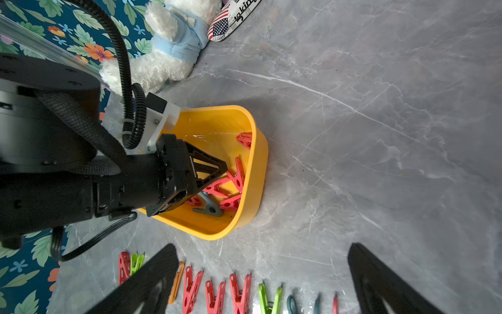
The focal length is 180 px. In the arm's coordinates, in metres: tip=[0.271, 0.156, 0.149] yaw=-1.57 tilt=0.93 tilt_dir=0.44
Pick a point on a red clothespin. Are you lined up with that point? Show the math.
Red clothespin: pixel (192, 286)
Where the gripper would land, going straight down: (317, 236)
Error right in the picture ≈ -0.185 m
Error up in the picture ≈ -0.072 m
Picture right, in the arm's axes = (cos(yaw), sin(yaw)) = (cos(-1.57), sin(-1.57)) = (0.001, -1.000)
Picture up, in the arm's axes = (-sin(yaw), cos(yaw)) = (1.000, 0.001)
Move = error right · picture right + error up · picture up = -0.185 · (0.001, -1.000) + (-0.072) · (1.000, 0.001) = (-0.072, 0.185) m
Target = tip + move = (0.271, 0.156) + (-0.072, 0.185) = (0.199, 0.341) m
Length of the move = √((-0.072)² + 0.185²) = 0.199 m
Lined up (within 0.02 m)? 0.199 ≥ 0.02, so no
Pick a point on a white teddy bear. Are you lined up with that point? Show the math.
White teddy bear: pixel (180, 22)
Where the gripper would land, going straight down: (317, 236)
Error right in the picture ≈ -0.201 m
Error up in the picture ≈ 0.350 m
Picture right, in the arm's axes = (cos(yaw), sin(yaw)) = (cos(-1.57), sin(-1.57)) = (0.001, -1.000)
Picture up, in the arm's axes = (-sin(yaw), cos(yaw)) = (1.000, 0.001)
Move = error right · picture right + error up · picture up = -0.201 · (0.001, -1.000) + 0.350 · (1.000, 0.001) = (0.350, 0.201) m
Target = tip + move = (0.271, 0.156) + (0.350, 0.201) = (0.621, 0.357) m
Length of the move = √(0.350² + 0.201²) = 0.404 m
Lined up (within 0.02 m)? 0.404 ≥ 0.02, so no
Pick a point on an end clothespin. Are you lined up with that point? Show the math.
End clothespin: pixel (239, 296)
Where the gripper would land, going straight down: (317, 236)
Error right in the picture ≈ -0.108 m
Error up in the picture ≈ -0.074 m
Picture right, in the arm's axes = (cos(yaw), sin(yaw)) = (cos(-1.57), sin(-1.57)) = (0.001, -1.000)
Picture up, in the arm's axes = (-sin(yaw), cos(yaw)) = (1.000, 0.001)
Move = error right · picture right + error up · picture up = -0.108 · (0.001, -1.000) + (-0.074) · (1.000, 0.001) = (-0.074, 0.108) m
Target = tip + move = (0.271, 0.156) + (-0.074, 0.108) = (0.197, 0.264) m
Length of the move = √((-0.074)² + 0.108²) = 0.131 m
Lined up (within 0.02 m)? 0.131 ≥ 0.02, so no
